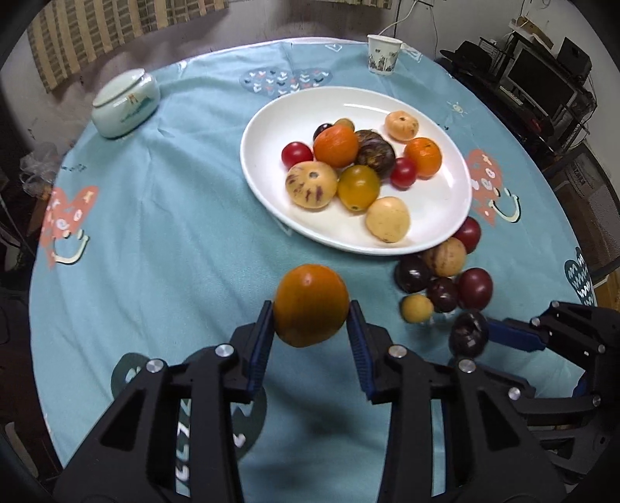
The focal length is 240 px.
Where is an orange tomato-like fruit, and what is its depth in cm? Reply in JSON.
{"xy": [311, 305], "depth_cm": 10.2}
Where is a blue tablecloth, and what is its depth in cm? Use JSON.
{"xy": [163, 232], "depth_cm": 20.5}
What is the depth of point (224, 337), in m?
0.17
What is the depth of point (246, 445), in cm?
13.2
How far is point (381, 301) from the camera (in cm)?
19.3
